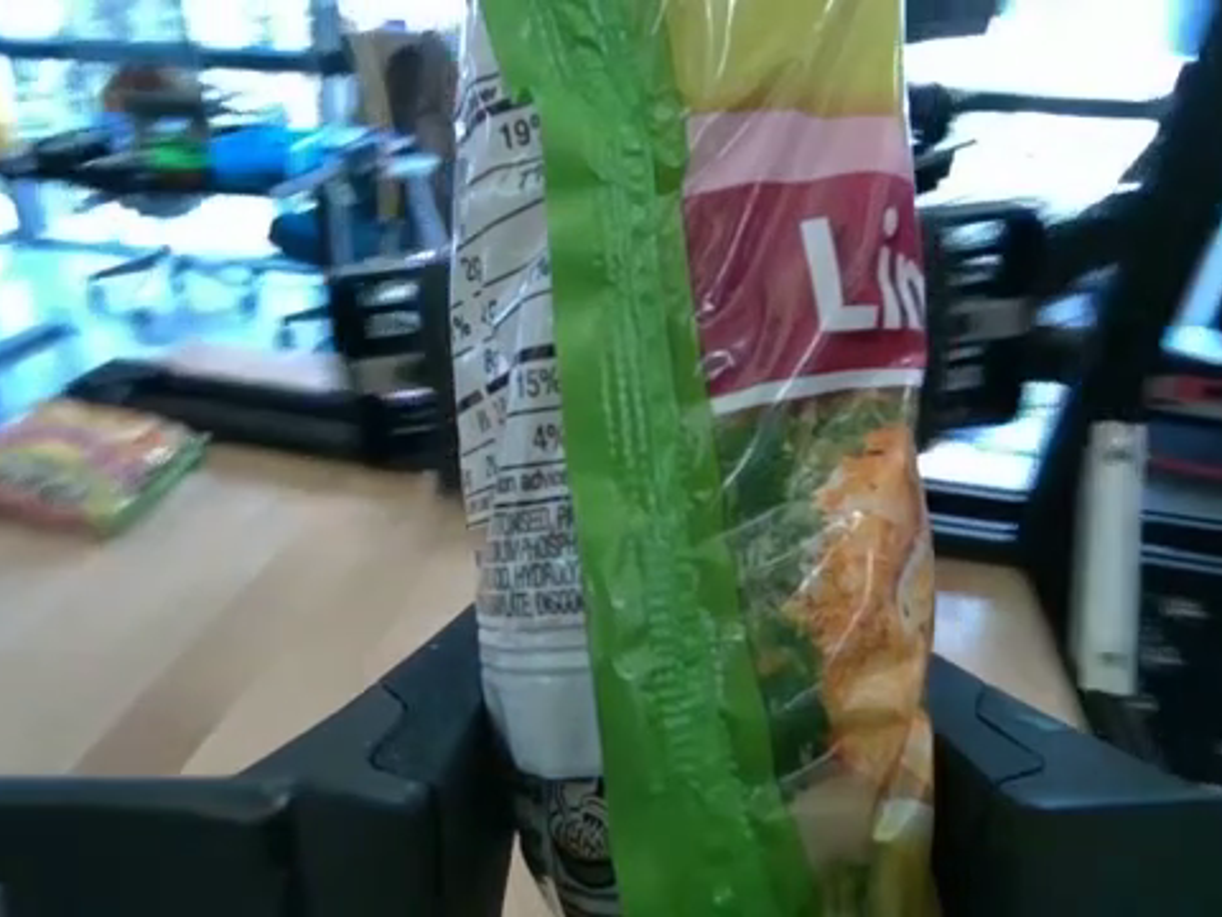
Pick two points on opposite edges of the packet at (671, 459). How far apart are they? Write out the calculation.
True span ≈ 3.9 cm
Endpoints: (463, 466), (914, 451)
Span in pixels = √((914 − 463)² + (466 − 451)²) = 451 px
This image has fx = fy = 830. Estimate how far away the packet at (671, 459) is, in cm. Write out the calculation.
Depth = focal length × true span / span in pixels = 830 × 3.9 / 451 = 7.2 cm
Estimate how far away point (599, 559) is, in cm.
6.7
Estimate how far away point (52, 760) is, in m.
0.387
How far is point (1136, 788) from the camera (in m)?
0.056
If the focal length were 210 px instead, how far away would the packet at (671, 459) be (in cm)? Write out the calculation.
Depth = focal length × true span / span in pixels = 210 × 3.9 / 451 = 1.8 cm
